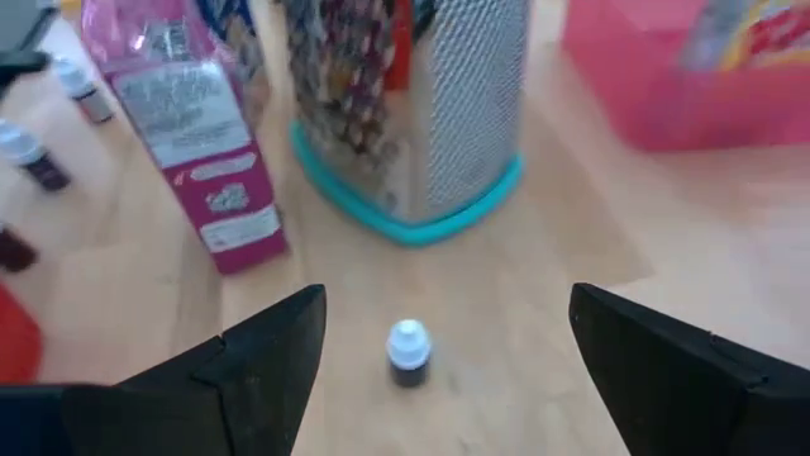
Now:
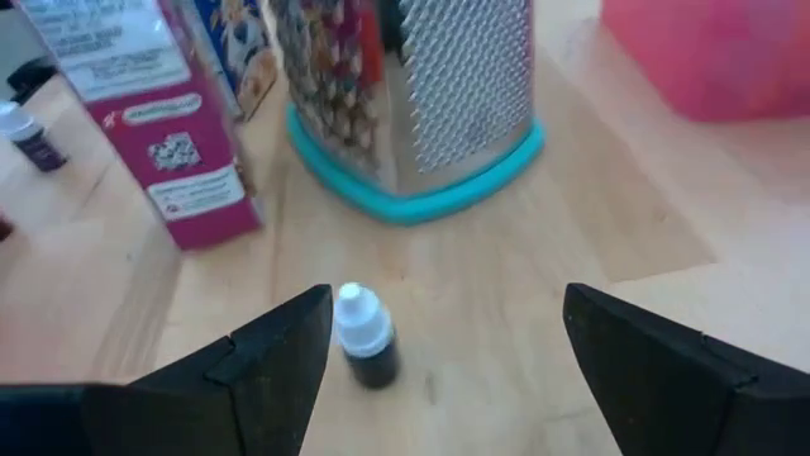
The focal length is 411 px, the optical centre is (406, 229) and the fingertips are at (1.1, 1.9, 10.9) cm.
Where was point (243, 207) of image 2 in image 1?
[278, 237]
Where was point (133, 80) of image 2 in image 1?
[203, 147]
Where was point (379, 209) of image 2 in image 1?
[395, 236]
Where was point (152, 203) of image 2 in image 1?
[199, 238]
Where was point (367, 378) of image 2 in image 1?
[403, 380]
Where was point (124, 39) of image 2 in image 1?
[202, 119]
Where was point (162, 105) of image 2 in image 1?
[223, 164]
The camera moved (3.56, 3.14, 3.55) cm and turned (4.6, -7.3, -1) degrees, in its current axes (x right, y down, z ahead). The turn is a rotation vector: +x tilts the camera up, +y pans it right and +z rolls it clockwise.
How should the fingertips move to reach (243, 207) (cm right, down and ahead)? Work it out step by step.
Match in image 1: (278, 237)
Lens distortion: small
Without the rotation = (278, 237) rotated by (-4.6, 7.3, 1) degrees = (333, 268)
Disparity in x = 333 - 243 = 90 px
Pixels from centre = 333 - 406 = -73 px
Depth = (focal length × move right - pixels from centre × move ahead) / disparity = (411 × 3.56 - (-73) × 3.55) / 90 = (1463.16 - (-259.15)) / 90 = 1722.31 / 90 = 19.1 cm
Right of the camera = (x - centre x) × depth / focal length = (243 - 406) × 19.1 / 411 = -7.6 cm
Down from the camera = (y - centre y) × depth / focal length = (207 - 229) × 19.1 / 411 = -1.0 cm
From the fingertips = (right, down, depth) - fingertips = (-7.6, -1.0, 19.1) - (1.1, 1.9, 10.9) = (-8.7, -2.9, 8.2) cm
Between the fingers? no
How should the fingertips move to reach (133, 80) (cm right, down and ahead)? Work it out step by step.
Match in image 1: (203, 147)
Lens distortion: small
Without the rotation = (203, 147) rotated by (-4.6, 7.3, 1) degrees = (268, 181)
Disparity in x = 268 - 133 = 135 px
Pixels from centre = 268 - 406 = -138 px
Depth = (focal length × move right - pixels from centre × move ahead) / disparity = (411 × 3.56 - (-138) × 3.55) / 135 = (1463.16 - (-489.9)) / 135 = 1953.06 / 135 = 14.5 cm
Right of the camera ≈ -9.8 cm
Down from the camera ≈ -5.3 cm
From the fingertips = (right, down, depth) - fingertips = (-9.8, -5.3, 14.5) - (1.1, 1.9, 10.9) = (-10.9, -7.2, 3.6) cm
Between the fingers? no
